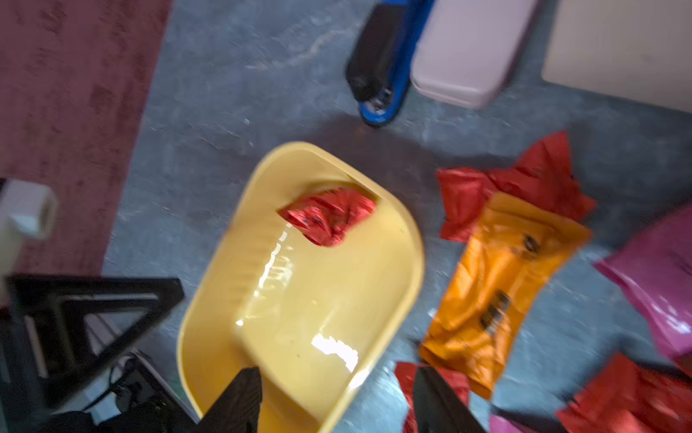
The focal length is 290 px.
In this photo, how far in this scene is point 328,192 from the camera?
0.27 meters

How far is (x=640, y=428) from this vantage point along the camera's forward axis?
6.24 inches

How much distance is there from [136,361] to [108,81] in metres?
0.41

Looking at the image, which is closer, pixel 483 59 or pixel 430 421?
pixel 430 421

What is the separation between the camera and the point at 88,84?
0.44m

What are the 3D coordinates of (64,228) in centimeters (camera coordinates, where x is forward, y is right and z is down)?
(46.2, -47.3, 2.0)

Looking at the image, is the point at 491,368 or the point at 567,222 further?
the point at 491,368

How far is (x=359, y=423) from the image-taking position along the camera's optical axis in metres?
0.25

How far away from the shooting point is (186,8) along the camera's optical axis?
43.4 cm

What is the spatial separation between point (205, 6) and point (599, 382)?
1.864 ft

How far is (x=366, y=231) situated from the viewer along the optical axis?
0.27 m

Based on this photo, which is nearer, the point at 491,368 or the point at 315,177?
the point at 491,368

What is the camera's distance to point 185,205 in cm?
39.0

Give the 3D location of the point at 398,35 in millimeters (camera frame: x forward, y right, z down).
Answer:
(227, 40, -129)

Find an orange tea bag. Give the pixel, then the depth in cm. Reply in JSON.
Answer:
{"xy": [501, 281], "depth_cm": 19.4}

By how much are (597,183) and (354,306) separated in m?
0.20

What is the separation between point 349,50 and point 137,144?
1.258 feet

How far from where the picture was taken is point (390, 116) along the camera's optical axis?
26.5 cm
